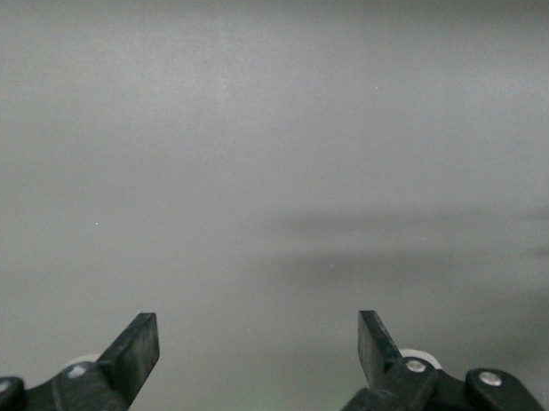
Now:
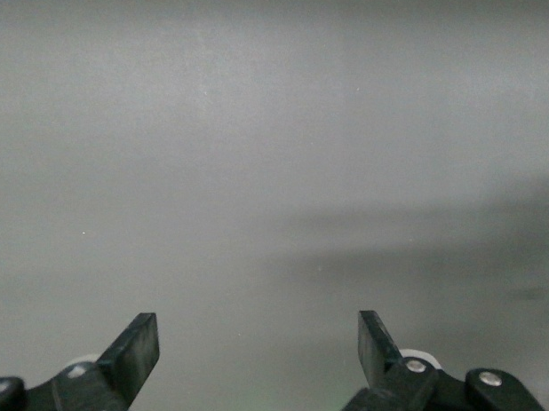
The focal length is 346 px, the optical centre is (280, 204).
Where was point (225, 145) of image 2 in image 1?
[242, 139]
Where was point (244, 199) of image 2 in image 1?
[260, 194]
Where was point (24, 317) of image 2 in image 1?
[33, 307]
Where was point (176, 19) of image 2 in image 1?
[198, 11]
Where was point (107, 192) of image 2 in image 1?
[122, 183]
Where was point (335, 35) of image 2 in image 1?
[356, 33]
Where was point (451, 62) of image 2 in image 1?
[470, 64]
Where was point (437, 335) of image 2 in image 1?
[445, 335]
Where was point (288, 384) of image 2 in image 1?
[296, 380]
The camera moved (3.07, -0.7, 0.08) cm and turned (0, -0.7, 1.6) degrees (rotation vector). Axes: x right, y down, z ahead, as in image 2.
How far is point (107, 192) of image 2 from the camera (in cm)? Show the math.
In image 1: (122, 183)
Lens distortion: small
With the camera's turn undone = (122, 183) rotated by (0, 0.7, -1.6) degrees = (127, 187)
Shift in x = 127 - 107 = 20 px
Pixels from centre = 127 - 280 = -153 px
Depth = (focal length · move right - pixels from centre · move ahead) / shift = (346 · 3.07 - (-153) · 0.08) / 20 = (1062.22 - (-12.24)) / 20 = 1074.46 / 20 = 53.7 cm
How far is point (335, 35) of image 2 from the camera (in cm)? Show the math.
In image 1: (356, 33)
Lens distortion: small
With the camera's turn undone = (356, 33) rotated by (0, 0.7, -1.6) degrees = (356, 30)
Shift in x = 356 - 335 = 21 px
Pixels from centre = 356 - 280 = 76 px
Depth = (focal length · move right - pixels from centre · move ahead) / shift = (346 · 3.07 - 76 · 0.08) / 21 = (1062.22 - 6.08) / 21 = 1056.14 / 21 = 50.3 cm
